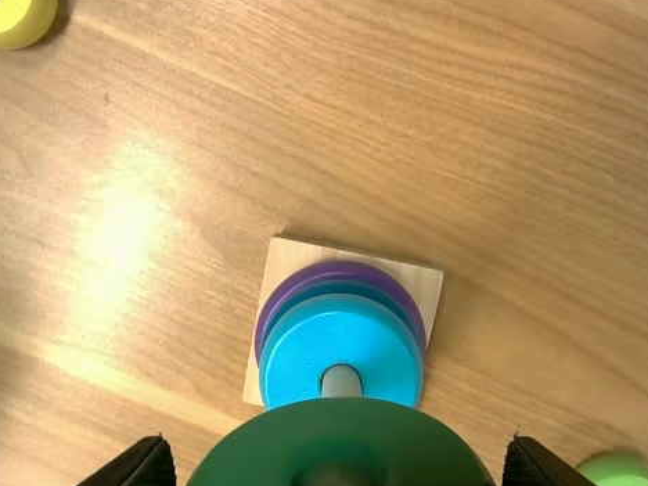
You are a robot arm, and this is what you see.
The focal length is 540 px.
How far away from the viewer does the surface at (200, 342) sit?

About 279 mm

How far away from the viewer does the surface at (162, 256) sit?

About 273 mm

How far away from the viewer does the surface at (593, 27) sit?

About 252 mm

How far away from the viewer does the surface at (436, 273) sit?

About 253 mm

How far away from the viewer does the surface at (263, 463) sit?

About 91 mm

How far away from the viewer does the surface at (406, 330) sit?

About 201 mm

